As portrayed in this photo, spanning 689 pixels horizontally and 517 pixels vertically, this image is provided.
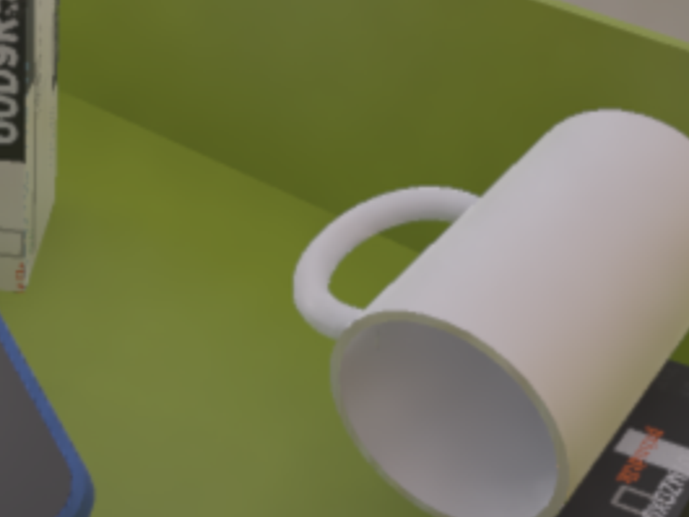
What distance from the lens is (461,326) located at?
0.288 m

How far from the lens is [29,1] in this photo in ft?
1.269

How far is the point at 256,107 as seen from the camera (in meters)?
0.518

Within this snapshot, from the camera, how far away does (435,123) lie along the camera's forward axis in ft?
1.556

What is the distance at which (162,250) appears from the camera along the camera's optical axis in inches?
18.88

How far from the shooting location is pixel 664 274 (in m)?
0.327

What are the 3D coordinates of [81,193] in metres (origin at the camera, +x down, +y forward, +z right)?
(-0.027, 0.505, -0.108)

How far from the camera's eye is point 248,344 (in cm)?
43.9

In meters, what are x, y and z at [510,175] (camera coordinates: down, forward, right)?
(-0.024, 0.351, 0.046)

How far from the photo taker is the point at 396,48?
1.539 feet

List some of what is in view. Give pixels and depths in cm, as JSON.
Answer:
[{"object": "mug", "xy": [539, 302], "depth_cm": 29.9}]
